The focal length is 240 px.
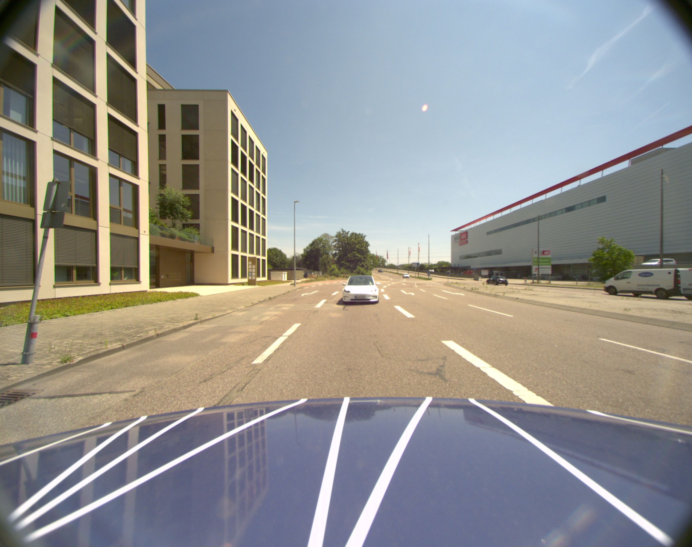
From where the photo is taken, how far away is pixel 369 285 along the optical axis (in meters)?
14.6

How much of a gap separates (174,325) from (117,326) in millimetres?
1712

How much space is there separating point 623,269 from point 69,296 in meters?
52.0

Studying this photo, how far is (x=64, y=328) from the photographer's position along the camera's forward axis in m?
7.62

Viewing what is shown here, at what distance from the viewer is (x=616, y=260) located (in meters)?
32.3

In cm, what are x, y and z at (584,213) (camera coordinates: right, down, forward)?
(6756, -1794, 6912)

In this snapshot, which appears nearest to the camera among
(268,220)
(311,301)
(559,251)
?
(311,301)

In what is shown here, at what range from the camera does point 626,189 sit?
58.4 meters

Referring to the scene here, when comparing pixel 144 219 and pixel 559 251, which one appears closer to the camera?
pixel 144 219

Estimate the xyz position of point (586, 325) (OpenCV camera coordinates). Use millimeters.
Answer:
(7138, 1480, 7262)

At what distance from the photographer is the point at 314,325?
8.03m

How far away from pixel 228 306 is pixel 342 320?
297 inches

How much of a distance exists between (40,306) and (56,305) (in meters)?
0.50

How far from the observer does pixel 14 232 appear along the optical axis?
10.3m

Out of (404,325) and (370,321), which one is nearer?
(404,325)

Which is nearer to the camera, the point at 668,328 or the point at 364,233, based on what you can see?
the point at 668,328

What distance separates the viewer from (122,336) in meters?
6.76

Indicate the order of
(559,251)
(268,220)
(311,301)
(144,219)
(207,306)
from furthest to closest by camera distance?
1. (559,251)
2. (268,220)
3. (144,219)
4. (311,301)
5. (207,306)

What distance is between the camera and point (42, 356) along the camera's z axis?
5171 mm

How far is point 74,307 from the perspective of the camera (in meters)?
10.4

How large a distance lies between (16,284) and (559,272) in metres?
107

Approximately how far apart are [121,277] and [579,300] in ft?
86.6

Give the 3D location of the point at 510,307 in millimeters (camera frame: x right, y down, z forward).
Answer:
(7604, 1428, 11333)
